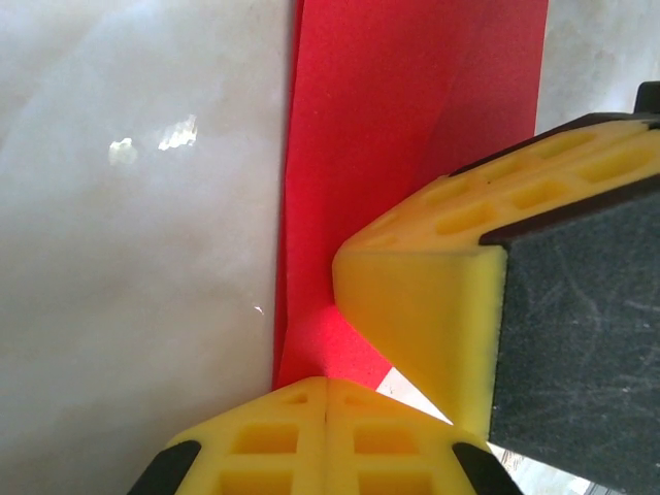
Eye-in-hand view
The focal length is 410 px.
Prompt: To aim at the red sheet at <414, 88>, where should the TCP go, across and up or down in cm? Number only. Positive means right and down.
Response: [+2.0, -6.5]

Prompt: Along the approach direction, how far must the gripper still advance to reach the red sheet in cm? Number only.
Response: 3.4

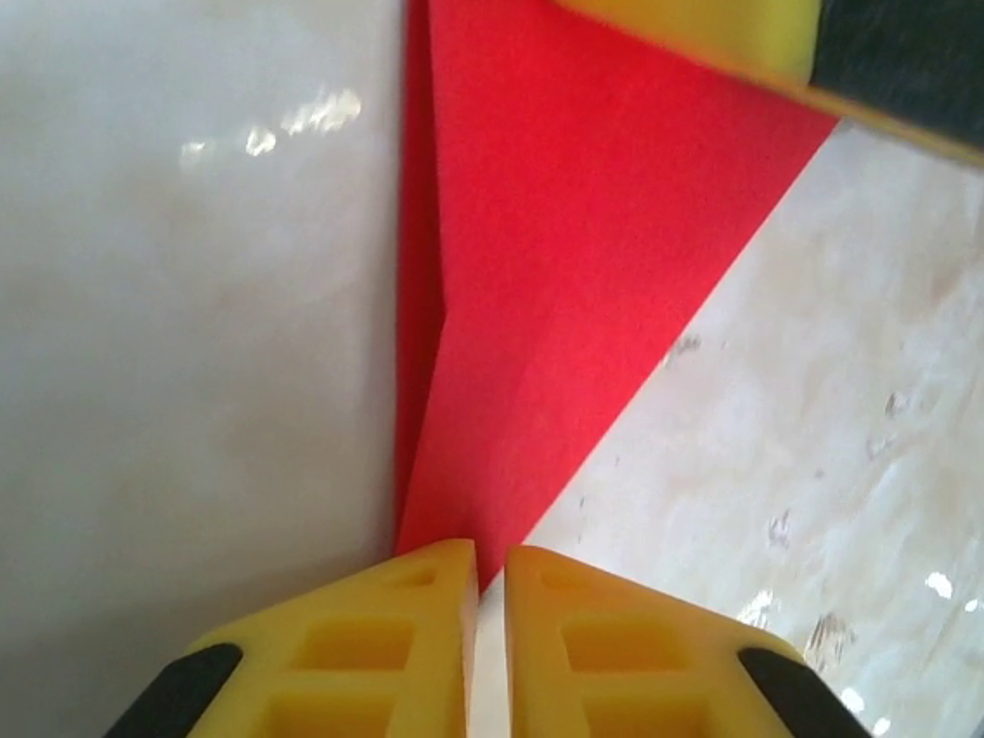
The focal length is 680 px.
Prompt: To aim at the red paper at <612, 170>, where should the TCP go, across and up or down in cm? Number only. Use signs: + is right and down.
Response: [+1.7, -5.0]

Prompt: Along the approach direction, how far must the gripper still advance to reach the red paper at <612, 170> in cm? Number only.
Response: 2.7

